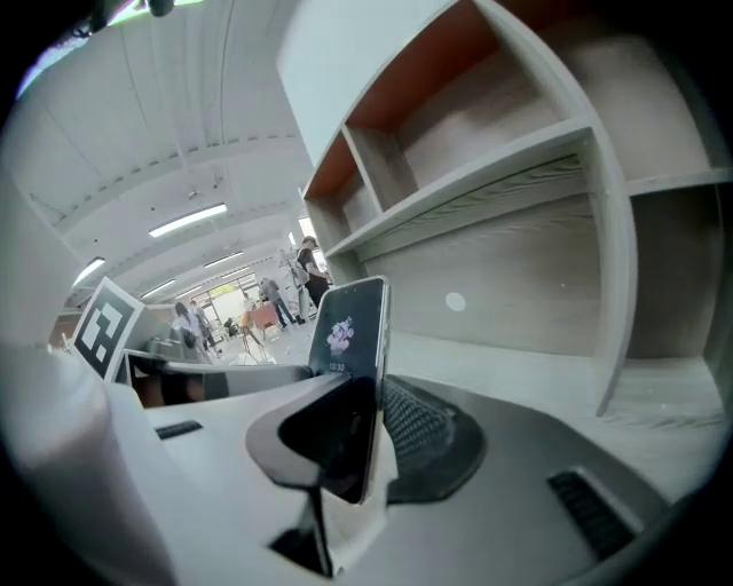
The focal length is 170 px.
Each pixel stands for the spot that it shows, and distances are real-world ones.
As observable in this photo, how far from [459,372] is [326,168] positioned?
0.57 m

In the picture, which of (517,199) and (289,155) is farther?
(289,155)

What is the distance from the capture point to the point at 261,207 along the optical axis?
3.10m

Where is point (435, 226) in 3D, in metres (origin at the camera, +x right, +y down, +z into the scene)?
(0.141, -0.135, 0.334)

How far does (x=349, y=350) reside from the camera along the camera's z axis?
0.12 metres

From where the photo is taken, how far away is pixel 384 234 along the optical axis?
45.2 centimetres

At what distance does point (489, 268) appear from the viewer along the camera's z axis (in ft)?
0.96

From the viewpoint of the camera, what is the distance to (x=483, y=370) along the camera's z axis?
28.9 centimetres

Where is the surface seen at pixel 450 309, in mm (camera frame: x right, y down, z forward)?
(204, 47, 402)

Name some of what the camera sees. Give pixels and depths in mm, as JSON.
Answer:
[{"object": "phone", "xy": [347, 345], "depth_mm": 128}]

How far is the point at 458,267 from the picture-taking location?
1.130 feet

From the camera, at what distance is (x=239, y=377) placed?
8.3cm

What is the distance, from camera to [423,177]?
12.72 inches

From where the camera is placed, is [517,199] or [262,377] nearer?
[262,377]

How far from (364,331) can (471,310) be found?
0.33 m

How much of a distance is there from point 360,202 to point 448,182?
1.223 ft

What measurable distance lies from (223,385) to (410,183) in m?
0.42

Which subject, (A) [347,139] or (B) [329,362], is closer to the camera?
(B) [329,362]
